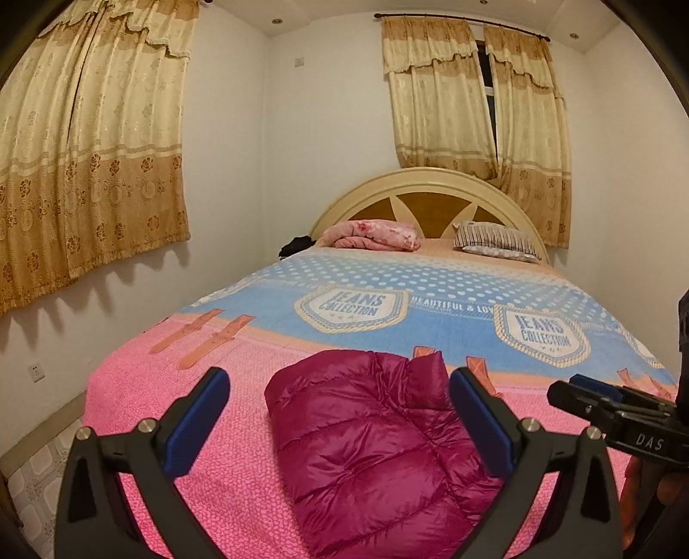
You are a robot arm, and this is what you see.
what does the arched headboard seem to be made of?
probably wood

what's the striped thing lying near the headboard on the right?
it's a pillow.

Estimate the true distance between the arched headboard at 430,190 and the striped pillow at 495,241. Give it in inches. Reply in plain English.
About 23.8 inches, straight-line.

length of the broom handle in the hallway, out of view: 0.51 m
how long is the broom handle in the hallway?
the broom handle is 0.51 m long.

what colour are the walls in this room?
the walls are white.

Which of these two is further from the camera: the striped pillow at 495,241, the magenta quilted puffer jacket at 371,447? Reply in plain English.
The striped pillow is farther.

